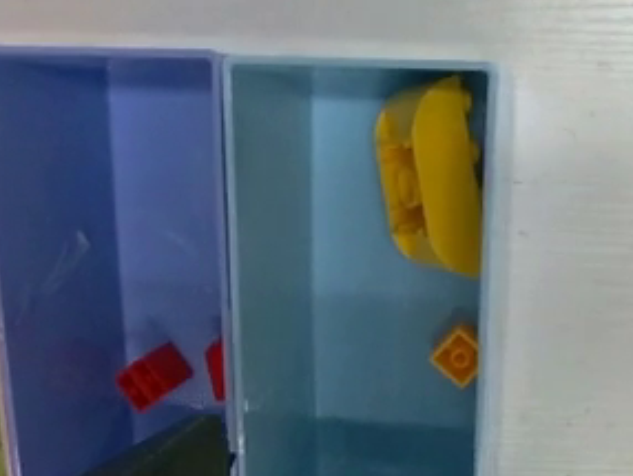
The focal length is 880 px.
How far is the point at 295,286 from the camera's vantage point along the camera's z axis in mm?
303

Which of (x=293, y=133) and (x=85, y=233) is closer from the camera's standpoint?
(x=293, y=133)

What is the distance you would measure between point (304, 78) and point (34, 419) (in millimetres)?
141

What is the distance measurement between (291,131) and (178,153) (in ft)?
0.174

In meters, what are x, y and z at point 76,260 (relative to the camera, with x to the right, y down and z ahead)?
(-0.080, 0.008, 0.316)

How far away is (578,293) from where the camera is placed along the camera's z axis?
0.297 meters

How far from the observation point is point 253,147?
26.4 centimetres

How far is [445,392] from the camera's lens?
313 mm

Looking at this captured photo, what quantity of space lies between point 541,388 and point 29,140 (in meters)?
0.188

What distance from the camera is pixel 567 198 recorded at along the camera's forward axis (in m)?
0.293

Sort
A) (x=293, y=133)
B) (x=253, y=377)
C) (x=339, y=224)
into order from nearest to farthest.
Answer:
(x=253, y=377) → (x=293, y=133) → (x=339, y=224)

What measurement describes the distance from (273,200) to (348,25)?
7.0cm

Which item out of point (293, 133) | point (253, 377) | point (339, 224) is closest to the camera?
point (253, 377)

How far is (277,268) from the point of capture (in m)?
0.288

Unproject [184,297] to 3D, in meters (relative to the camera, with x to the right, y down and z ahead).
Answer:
(-0.048, 0.023, 0.337)

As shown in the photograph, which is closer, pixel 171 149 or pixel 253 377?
pixel 253 377

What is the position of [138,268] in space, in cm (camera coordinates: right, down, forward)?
(-6.5, 1.2, 34.1)

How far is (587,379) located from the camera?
30.0cm

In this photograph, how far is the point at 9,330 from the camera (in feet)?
0.929

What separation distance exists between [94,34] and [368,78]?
0.334ft

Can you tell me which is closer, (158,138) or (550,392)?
(550,392)

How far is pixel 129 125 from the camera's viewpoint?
0.333 metres

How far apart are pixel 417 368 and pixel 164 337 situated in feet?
0.318
